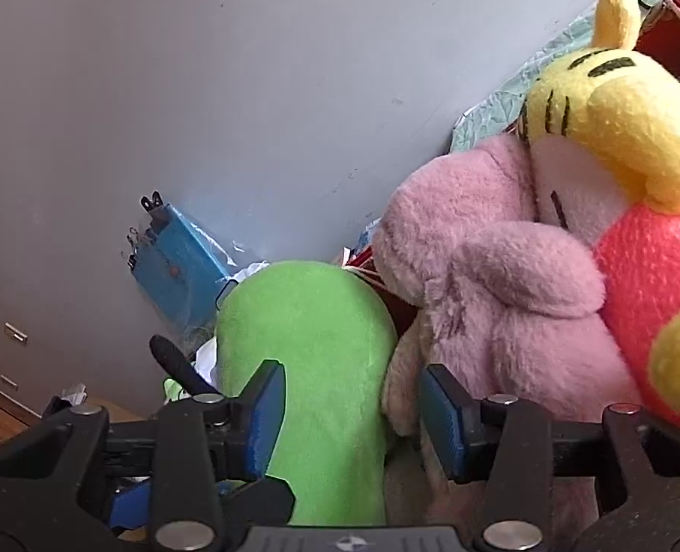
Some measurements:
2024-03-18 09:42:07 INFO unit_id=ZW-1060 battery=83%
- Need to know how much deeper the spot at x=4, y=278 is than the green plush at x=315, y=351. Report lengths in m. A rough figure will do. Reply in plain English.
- 1.12 m farther.
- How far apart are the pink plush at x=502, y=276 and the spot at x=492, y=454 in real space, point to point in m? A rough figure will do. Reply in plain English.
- ~0.07 m
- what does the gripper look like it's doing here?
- reaching for a plush toy
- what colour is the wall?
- greyish white
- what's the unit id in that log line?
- the unit id is ZW-1060.
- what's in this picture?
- a gripper with two open jaws is in front of a pile of soft plush toys by a plain wall, with a blue item in clear plastic behind them.
